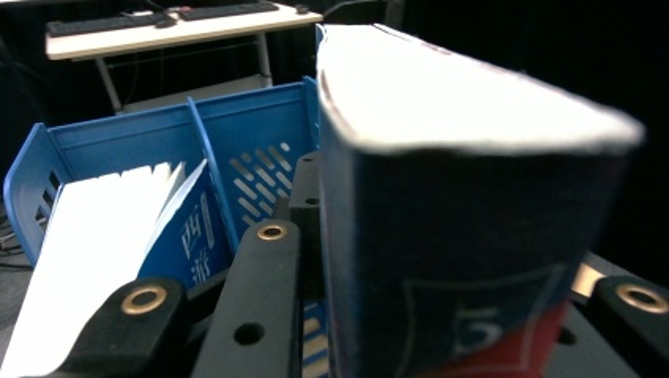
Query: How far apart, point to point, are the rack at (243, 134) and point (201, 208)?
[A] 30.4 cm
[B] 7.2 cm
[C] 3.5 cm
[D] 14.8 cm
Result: [B]
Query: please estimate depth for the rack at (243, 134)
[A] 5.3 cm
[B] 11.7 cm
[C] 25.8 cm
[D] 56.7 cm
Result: [C]
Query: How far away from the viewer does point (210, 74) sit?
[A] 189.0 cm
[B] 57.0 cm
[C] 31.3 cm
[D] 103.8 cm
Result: [A]
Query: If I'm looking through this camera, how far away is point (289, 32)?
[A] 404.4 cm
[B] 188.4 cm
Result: [B]
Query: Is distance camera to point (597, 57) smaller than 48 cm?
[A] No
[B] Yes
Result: [A]
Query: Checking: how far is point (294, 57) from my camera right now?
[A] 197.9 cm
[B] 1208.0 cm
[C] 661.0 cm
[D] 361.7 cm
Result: [A]
